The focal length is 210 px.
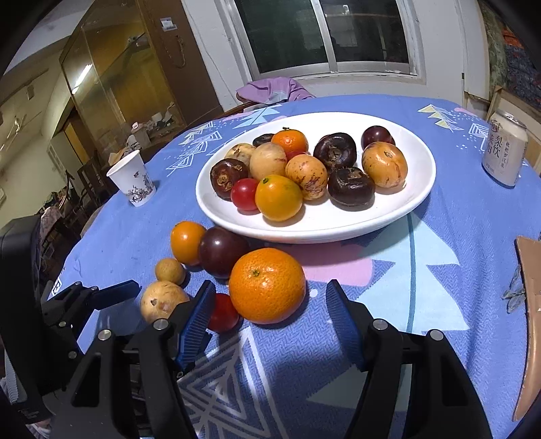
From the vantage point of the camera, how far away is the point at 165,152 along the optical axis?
49.0cm

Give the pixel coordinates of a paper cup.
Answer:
(134, 182)

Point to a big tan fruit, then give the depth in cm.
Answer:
(162, 302), 12.8 cm

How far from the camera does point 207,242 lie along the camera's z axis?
0.146 metres

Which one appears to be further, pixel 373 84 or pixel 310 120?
pixel 373 84

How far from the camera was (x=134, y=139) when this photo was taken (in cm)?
105.2

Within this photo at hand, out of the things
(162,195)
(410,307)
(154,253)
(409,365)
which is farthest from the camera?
(162,195)

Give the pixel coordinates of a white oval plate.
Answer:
[304, 233]

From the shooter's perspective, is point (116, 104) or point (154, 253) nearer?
point (154, 253)

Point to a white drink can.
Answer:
(506, 154)

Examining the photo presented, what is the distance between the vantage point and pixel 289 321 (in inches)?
5.01

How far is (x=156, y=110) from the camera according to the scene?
1.187m

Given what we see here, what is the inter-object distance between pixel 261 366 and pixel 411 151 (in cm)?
24.7

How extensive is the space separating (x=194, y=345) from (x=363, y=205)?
16.1cm

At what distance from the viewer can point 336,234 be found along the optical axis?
0.120m

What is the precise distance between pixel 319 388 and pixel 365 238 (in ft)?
0.374

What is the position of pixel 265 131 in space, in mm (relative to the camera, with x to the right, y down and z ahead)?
(-10, -151, 292)

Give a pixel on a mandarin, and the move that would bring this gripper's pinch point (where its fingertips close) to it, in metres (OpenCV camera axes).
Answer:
(267, 285), offset (-0.003, -0.007, -0.021)

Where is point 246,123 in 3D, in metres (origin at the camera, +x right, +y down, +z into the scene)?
(-0.060, -0.251, 0.441)

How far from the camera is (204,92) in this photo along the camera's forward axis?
1105 millimetres

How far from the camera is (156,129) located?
1.261m

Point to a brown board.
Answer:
(531, 304)

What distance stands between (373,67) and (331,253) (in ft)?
4.633
